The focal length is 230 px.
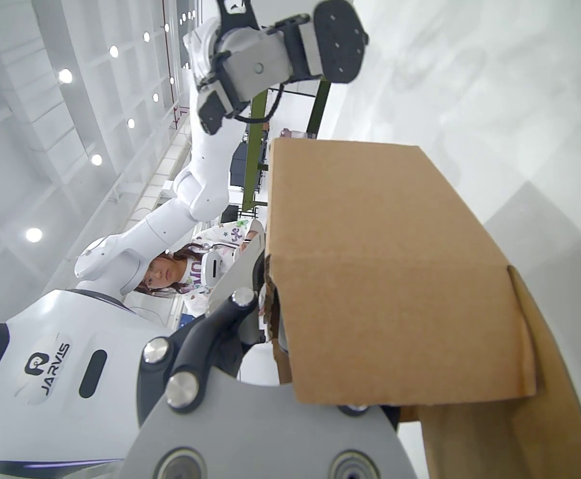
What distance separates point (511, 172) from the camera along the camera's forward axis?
14.6 cm

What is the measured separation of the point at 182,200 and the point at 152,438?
1.650 ft

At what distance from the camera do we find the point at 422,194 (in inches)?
3.90

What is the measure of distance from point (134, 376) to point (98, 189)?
560.6cm

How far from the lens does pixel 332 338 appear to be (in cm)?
6.3

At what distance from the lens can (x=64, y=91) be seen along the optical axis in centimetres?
360.0

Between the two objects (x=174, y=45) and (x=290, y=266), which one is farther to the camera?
(x=174, y=45)

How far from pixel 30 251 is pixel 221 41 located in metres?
5.316

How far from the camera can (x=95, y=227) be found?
434.0 cm

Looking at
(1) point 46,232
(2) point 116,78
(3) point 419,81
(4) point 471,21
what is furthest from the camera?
(2) point 116,78

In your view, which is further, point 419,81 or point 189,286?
point 189,286

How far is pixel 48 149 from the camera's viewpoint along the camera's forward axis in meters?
3.425

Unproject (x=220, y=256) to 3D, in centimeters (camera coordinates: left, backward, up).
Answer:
(30.2, -98.6, -6.7)

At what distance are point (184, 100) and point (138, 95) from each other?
1.448m

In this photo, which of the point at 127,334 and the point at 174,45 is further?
the point at 174,45

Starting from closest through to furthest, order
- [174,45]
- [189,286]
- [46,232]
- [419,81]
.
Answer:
[419,81] → [189,286] → [46,232] → [174,45]

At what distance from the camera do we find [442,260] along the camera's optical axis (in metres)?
0.076

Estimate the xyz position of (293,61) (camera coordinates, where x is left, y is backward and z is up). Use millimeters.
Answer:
(-3, -192, 159)

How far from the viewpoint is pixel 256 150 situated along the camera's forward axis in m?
0.971

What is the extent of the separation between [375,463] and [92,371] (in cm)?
46.3

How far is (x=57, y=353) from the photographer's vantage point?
31.2 cm

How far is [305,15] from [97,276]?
59.2 cm

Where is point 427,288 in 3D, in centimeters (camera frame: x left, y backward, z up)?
(-4.2, -7.1, -1.5)
